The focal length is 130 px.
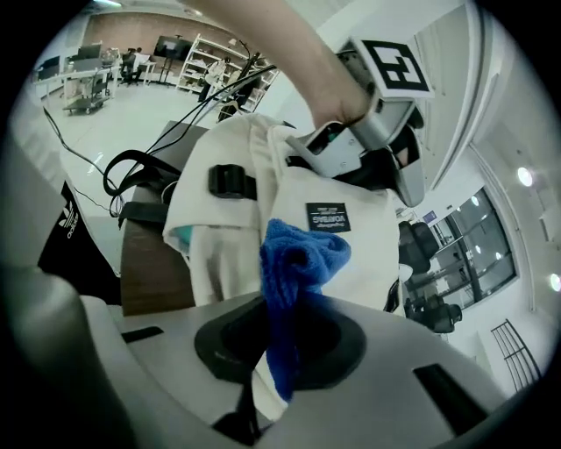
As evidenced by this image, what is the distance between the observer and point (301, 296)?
0.284ft

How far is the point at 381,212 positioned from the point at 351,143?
0.13 meters

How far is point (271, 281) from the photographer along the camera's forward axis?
3.38 inches

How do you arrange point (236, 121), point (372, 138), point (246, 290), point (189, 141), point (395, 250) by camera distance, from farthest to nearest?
point (189, 141) → point (395, 250) → point (236, 121) → point (246, 290) → point (372, 138)

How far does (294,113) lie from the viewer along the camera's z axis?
0.44 metres

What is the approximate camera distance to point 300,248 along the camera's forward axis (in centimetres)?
9.2

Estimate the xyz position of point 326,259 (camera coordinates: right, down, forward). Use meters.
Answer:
(0.033, 0.027, 0.098)

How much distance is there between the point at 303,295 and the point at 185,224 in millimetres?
106

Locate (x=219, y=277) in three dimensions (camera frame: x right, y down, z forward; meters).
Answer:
(-0.054, 0.044, 0.099)

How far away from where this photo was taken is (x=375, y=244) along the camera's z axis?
15.5 centimetres

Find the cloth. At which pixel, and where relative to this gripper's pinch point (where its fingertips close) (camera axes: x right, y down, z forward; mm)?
(299, 259), offset (18, -28, -14)

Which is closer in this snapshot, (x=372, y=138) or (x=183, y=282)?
(x=372, y=138)

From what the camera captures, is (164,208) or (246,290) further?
(164,208)

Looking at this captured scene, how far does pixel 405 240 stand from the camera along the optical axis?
3.125 feet

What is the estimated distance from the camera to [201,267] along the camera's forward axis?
9.2 cm

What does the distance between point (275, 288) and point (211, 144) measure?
15.9 cm

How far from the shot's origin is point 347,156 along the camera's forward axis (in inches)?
4.06
